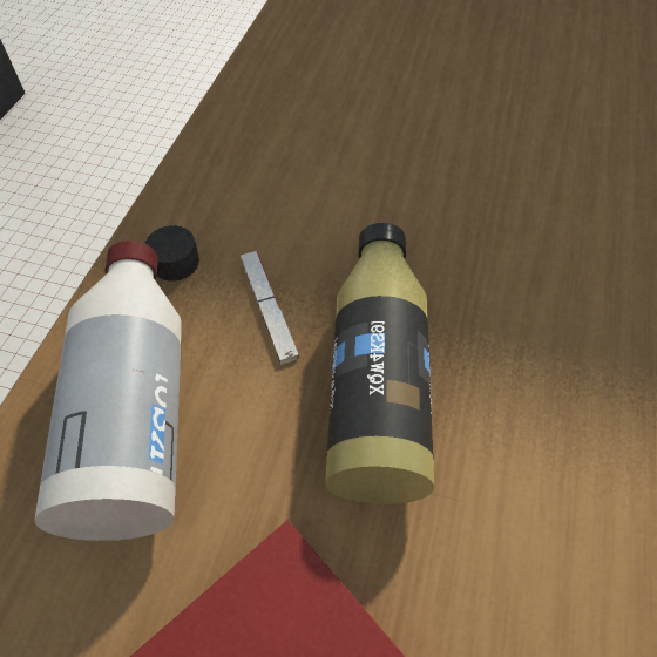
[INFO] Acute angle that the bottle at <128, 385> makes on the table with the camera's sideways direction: 84 deg
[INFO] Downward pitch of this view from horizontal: 56 deg
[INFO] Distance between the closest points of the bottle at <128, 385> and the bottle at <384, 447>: 7.3 centimetres
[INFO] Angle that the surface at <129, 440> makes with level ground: 30 deg
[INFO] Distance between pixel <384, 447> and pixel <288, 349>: 10.9 centimetres
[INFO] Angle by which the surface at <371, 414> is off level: 13 deg
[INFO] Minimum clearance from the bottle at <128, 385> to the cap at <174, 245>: 0.6 centimetres
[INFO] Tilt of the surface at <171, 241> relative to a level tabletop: 0 deg
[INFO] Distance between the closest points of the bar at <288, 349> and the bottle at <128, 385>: 5.3 centimetres
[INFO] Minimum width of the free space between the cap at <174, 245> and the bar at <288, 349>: 2.8 centimetres
